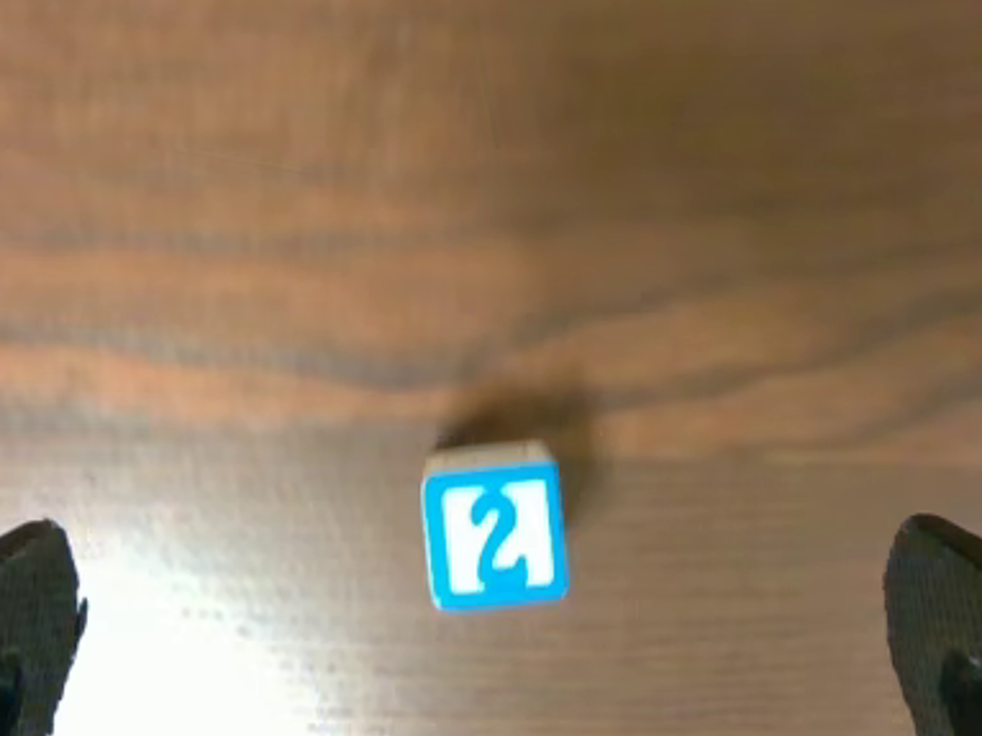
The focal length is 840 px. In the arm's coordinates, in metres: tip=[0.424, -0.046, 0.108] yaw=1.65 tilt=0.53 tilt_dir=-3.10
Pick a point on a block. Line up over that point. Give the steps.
Block: at (491, 488)
Where the gripper would land: (461, 477)
Offset right in the picture ~ 0.006 m
Offset up in the picture ~ -0.002 m
Picture right, in the arm's axes = (cos(yaw), sin(yaw)) = (cos(1.65), sin(1.65)) = (-0.079, 0.997)
Picture up, in the arm's axes = (-sin(yaw), cos(yaw)) = (-0.997, -0.079)
Move = offset right * picture right + offset up * picture up = 0.006 * (-0.079, 0.997) + (-0.002) * (-0.997, -0.079) = (0.002, 0.006) m
New position = tip + move = (0.424, -0.046) + (0.002, 0.006) = (0.426, -0.040) m
Distance to move = sqrt(0.002**2 + 0.006**2) = 0.006 m
Already lined up (within 0.02 m)? 0.006 < 0.02, so yes
